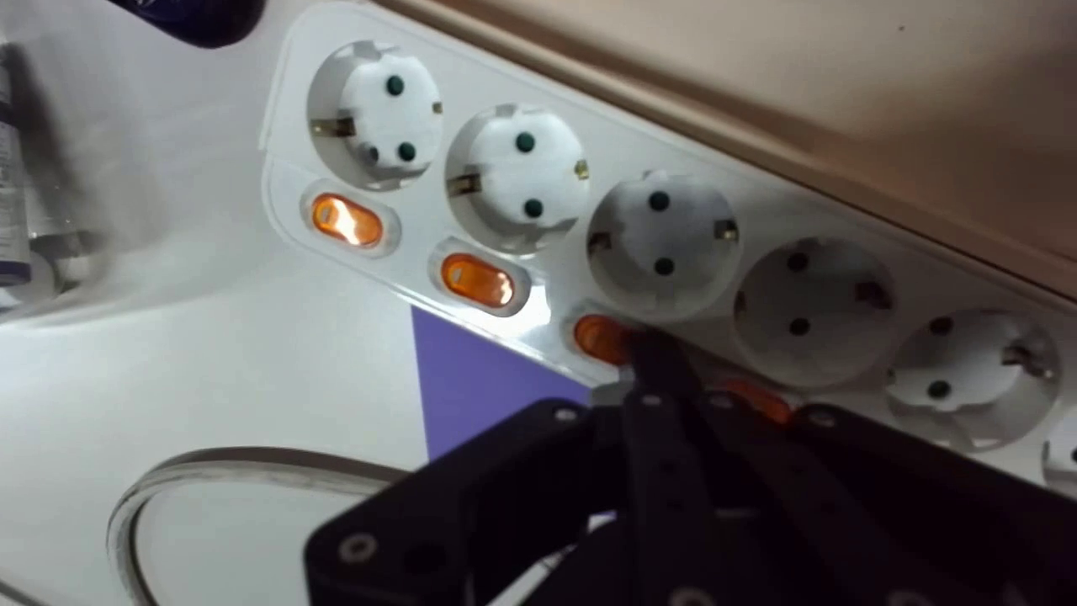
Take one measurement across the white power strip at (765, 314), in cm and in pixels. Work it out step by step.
Physical span ≈ 22.2 cm
Endpoints: (268, 104), (1046, 434)
Apparent span = √((1046 − 268)² + (434 − 104)²) = 845 px
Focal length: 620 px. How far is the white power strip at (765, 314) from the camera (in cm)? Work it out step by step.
Distance = focal length × physical span / apparent span = 620 × 22.2 / 845 = 16.3 cm
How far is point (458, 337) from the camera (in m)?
0.224
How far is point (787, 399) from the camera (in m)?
0.167
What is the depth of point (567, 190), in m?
0.178
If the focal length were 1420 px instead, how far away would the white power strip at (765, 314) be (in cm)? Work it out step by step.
Distance = focal length × physical span / apparent span = 1420 × 22.2 / 845 = 37.3 cm
